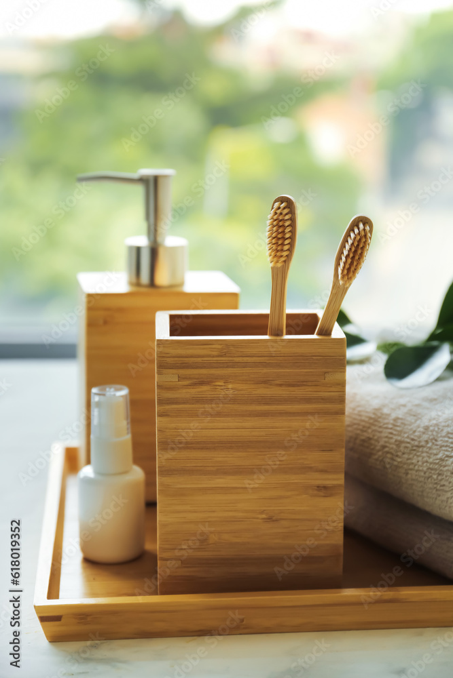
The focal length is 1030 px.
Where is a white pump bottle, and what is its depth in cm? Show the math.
Location: (111, 483)
Edges: (111, 386), (112, 562)
Span in pixels = √((112 - 111)² + (562 - 386)²) = 176 px
Actual span ≈ 7.7 cm
Distance = focal length × actual span / span in pixels = 1030 × 7.7 / 176 = 45.1 cm
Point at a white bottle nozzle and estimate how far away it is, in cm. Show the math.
Location: (111, 429)
Edges: (109, 384), (112, 472)
Span in pixels = √((112 - 109)² + (472 - 384)²) = 88 px
Actual span ≈ 3.8 cm
Distance = focal length × actual span / span in pixels = 1030 × 3.8 / 88 = 44.5 cm
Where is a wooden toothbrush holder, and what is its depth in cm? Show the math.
Location: (248, 453)
Edges: (244, 312), (252, 589)
Span in pixels = √((252 - 244)² + (589 - 312)²) = 277 px
Actual span ≈ 11.1 cm
Distance = focal length × actual span / span in pixels = 1030 × 11.1 / 277 = 41.3 cm
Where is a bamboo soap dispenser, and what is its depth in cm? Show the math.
Location: (137, 310)
Edges: (148, 500), (164, 171)
Span in pixels = √((164 - 148)² + (500 - 171)²) = 329 px
Actual span ≈ 16.1 cm
Distance = focal length × actual span / span in pixels = 1030 × 16.1 / 329 = 50.4 cm
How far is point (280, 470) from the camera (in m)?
0.414
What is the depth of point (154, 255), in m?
0.511
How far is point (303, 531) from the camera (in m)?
0.420
